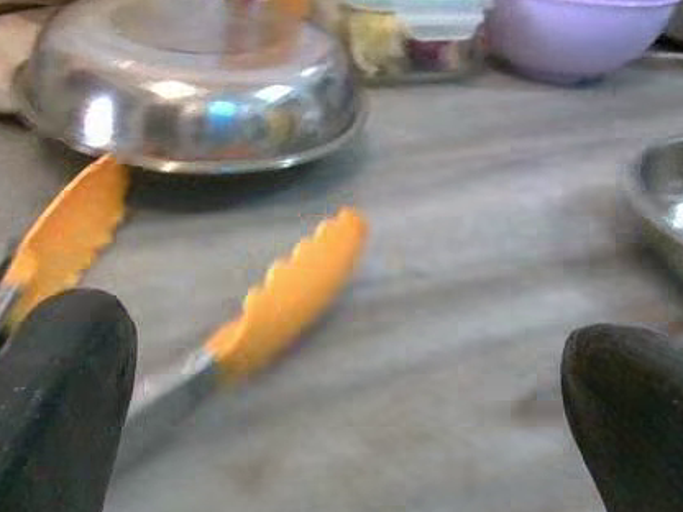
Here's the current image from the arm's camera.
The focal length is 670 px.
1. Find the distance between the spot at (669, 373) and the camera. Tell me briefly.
That's 80 mm.
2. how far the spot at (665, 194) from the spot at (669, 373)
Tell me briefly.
That's roughly 241 mm.
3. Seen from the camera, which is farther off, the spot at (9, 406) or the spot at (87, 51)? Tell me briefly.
The farther one is the spot at (87, 51).
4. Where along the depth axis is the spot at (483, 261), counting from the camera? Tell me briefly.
I'd estimate 259 mm.
